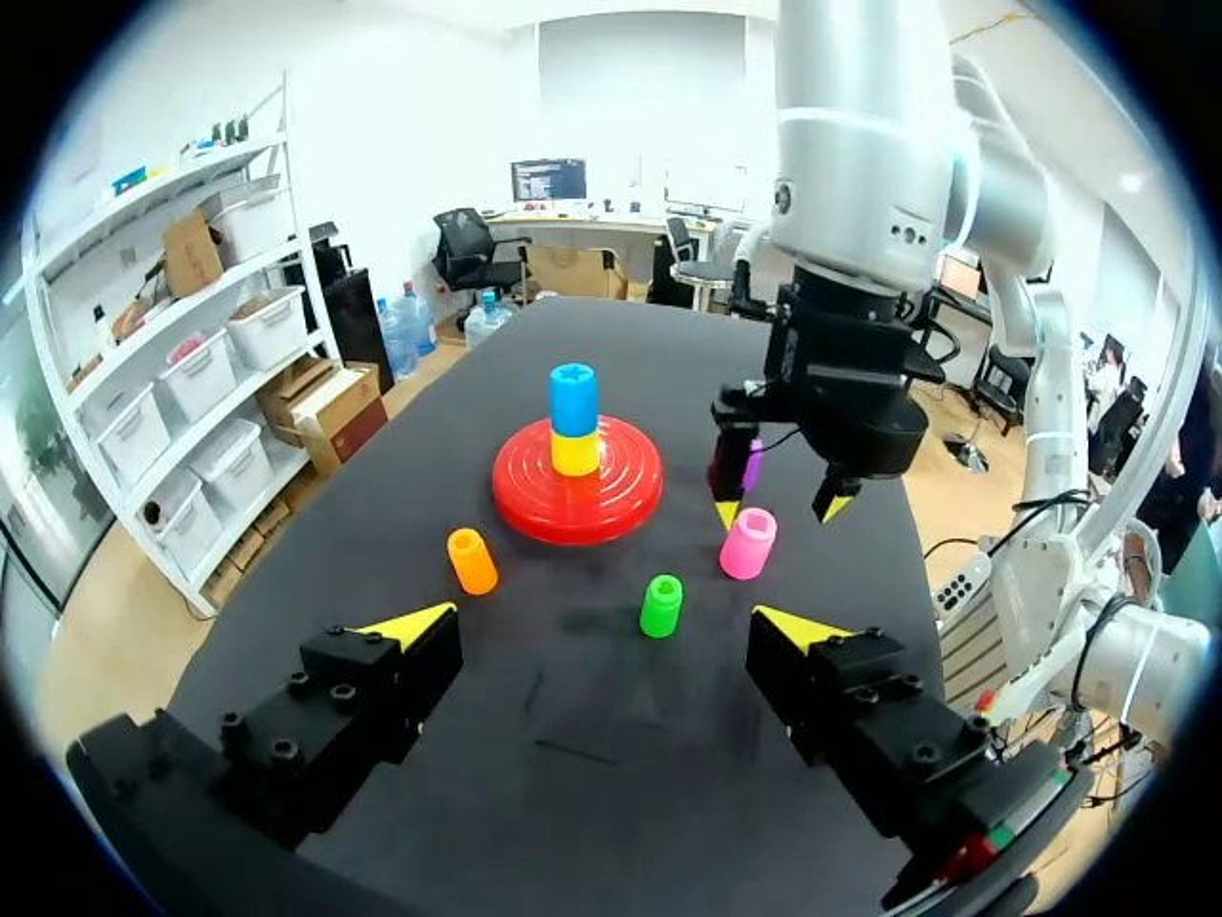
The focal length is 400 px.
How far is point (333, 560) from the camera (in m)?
0.334
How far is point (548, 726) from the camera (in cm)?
23.8
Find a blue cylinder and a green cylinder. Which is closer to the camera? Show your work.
Blue cylinder: at (575, 383), depth ≈ 33.1 cm
Green cylinder: at (663, 597), depth ≈ 26.5 cm
Comparison: 26.5 < 33.1
Answer: green cylinder
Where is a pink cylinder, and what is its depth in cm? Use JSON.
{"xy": [753, 533], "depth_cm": 30.6}
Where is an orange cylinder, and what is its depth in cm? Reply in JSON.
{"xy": [464, 545], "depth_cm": 29.8}
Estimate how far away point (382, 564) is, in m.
0.338
